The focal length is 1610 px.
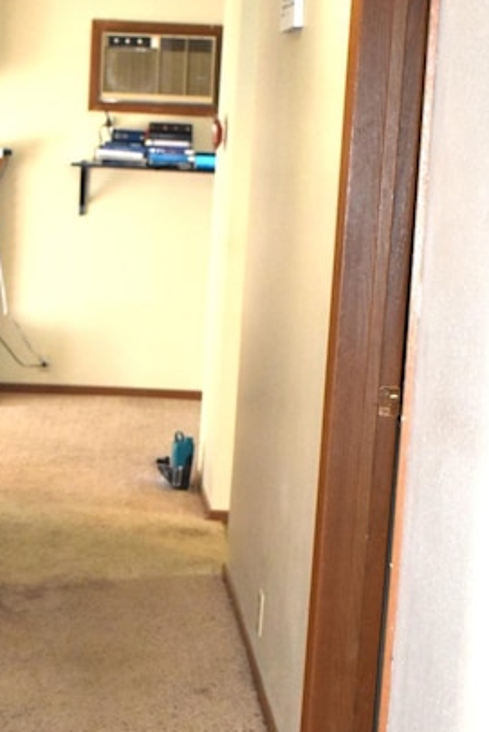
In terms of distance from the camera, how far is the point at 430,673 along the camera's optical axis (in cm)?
214

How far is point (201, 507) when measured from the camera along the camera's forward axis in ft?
22.3

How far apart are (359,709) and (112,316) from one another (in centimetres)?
669

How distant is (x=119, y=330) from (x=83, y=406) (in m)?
0.70

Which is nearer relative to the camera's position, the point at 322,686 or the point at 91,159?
the point at 322,686

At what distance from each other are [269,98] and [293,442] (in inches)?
50.6

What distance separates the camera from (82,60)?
9757 mm

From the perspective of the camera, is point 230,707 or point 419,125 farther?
point 230,707

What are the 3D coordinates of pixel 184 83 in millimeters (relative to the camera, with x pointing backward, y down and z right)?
(-9782, -1680, -361)

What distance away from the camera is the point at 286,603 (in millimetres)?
3862

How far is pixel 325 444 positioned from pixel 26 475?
415 cm

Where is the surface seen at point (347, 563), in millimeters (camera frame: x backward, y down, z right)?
(-3314, 406, 211)

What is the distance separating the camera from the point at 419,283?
2388 millimetres

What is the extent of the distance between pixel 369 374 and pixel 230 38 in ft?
11.1

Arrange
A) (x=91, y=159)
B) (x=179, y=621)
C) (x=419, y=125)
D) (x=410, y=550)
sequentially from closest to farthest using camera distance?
(x=410, y=550) → (x=419, y=125) → (x=179, y=621) → (x=91, y=159)

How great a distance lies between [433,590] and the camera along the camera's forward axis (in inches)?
84.8

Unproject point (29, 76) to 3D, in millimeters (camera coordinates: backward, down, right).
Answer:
(-9728, -1727, -1286)

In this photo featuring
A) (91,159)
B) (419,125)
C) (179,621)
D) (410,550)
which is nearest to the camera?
(410,550)

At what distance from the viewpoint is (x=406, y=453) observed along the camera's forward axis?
7.89ft

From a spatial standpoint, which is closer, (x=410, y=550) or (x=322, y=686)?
(x=410, y=550)

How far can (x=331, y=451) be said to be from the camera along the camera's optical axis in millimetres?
3296

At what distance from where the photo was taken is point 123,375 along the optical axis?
32.6 ft

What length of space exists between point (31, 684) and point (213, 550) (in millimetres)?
1811
